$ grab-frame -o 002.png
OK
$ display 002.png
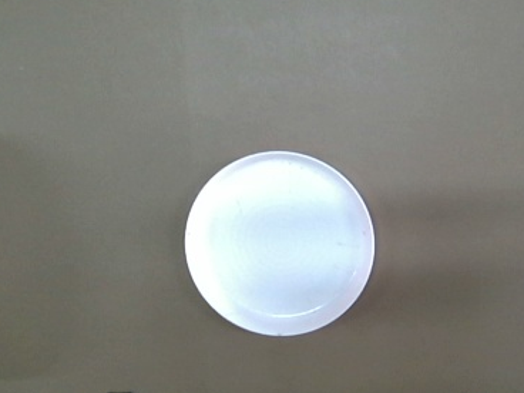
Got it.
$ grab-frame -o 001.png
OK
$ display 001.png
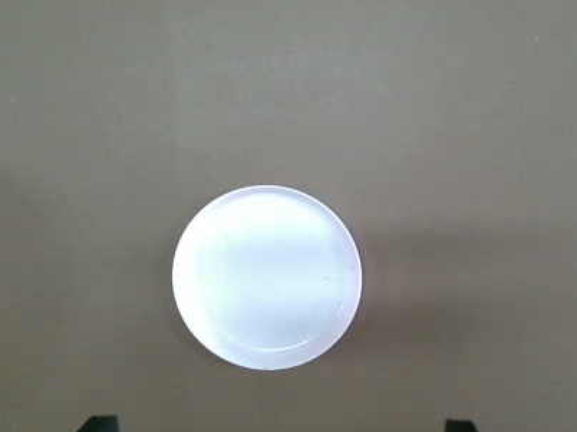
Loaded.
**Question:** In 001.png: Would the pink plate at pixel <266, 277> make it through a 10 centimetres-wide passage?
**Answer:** No

